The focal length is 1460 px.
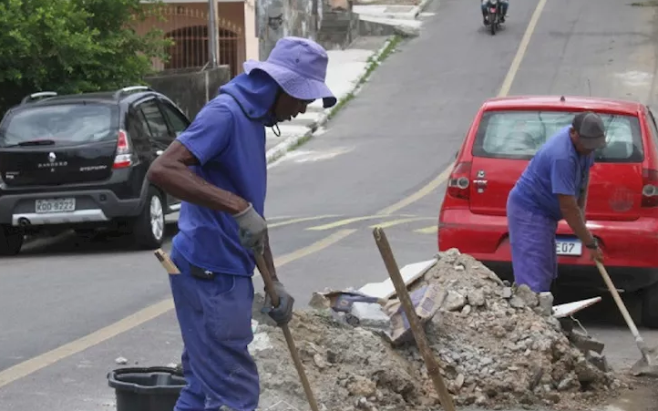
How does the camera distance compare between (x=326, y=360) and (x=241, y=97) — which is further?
(x=326, y=360)

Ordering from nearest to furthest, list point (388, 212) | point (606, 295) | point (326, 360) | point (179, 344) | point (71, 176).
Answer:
point (326, 360) → point (179, 344) → point (606, 295) → point (71, 176) → point (388, 212)

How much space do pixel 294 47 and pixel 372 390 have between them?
318cm

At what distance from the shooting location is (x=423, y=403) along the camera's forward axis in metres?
8.66

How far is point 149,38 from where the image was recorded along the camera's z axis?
76.5ft

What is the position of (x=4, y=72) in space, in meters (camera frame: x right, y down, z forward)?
(-4.66, -1.91, 20.93)

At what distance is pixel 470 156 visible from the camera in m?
11.5

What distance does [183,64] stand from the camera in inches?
1520

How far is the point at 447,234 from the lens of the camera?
11429mm

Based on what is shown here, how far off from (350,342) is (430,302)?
725 mm

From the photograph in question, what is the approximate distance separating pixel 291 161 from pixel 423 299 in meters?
19.2

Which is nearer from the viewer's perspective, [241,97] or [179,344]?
[241,97]

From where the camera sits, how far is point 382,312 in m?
9.34

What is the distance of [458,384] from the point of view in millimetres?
8808

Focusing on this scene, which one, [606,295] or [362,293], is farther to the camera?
[606,295]

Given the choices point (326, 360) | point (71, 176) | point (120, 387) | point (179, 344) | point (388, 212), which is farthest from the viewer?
point (388, 212)

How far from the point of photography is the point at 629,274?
11161 millimetres

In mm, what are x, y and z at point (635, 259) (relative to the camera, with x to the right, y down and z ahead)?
(2335, 410, 11108)

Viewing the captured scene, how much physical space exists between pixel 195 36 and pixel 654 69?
11932 millimetres

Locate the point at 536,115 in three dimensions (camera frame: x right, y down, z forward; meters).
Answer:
(1.65, -0.72, 11.59)

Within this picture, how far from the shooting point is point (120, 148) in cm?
1658

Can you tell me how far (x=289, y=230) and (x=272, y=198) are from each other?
16.8 ft

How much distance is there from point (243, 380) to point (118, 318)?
5907 mm
